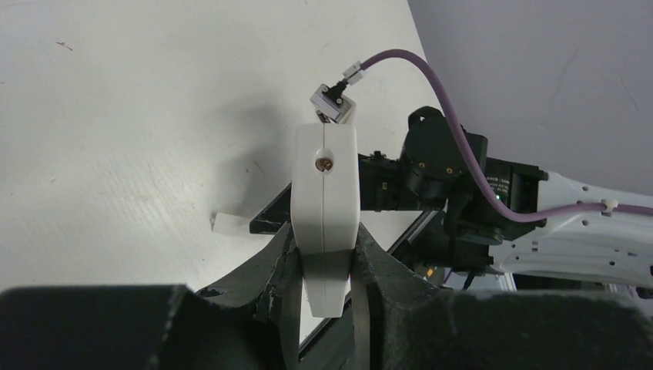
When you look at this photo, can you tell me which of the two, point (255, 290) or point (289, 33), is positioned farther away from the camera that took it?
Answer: point (289, 33)
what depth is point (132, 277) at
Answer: 31.6 cm
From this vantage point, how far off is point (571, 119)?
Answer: 64.9 cm
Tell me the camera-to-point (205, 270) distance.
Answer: 36.3 cm
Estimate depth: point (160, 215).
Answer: 33.7 cm
